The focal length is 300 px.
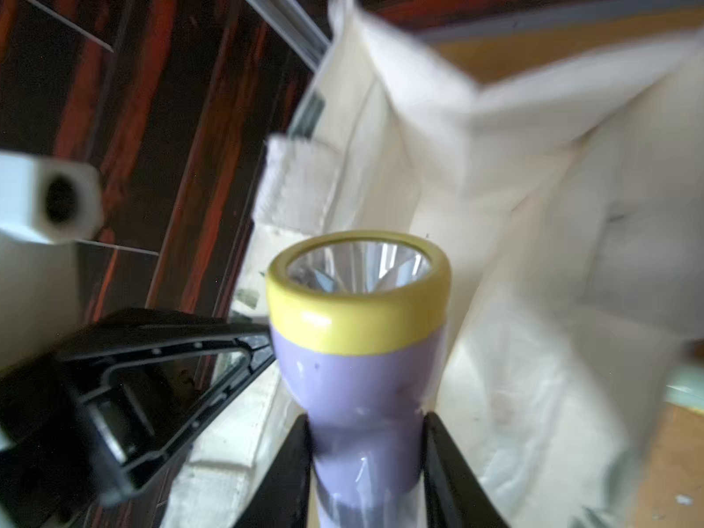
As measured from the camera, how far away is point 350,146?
141 mm

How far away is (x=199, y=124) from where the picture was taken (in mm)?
449

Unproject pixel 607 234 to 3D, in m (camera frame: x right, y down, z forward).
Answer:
(0.101, -0.011, 0.114)

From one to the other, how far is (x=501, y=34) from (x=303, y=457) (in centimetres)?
45.6

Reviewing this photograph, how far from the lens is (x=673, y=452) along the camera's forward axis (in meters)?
0.227

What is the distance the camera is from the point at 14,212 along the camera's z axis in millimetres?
100

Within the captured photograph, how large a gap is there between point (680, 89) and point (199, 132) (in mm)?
511

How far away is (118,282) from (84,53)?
270 millimetres

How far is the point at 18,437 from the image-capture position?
9.8 centimetres

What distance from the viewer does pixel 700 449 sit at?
0.219m

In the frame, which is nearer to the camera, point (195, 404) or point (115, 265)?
point (195, 404)

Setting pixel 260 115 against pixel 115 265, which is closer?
pixel 115 265

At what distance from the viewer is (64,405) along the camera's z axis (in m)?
0.113

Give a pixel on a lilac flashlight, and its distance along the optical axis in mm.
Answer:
[360,347], 63 mm

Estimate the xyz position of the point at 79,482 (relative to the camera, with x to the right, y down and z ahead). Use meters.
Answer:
(-0.103, 0.077, 0.114)

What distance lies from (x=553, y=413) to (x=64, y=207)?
20.8 centimetres

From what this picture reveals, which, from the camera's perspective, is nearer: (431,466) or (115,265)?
(431,466)

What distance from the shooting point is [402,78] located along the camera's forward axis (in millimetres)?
130
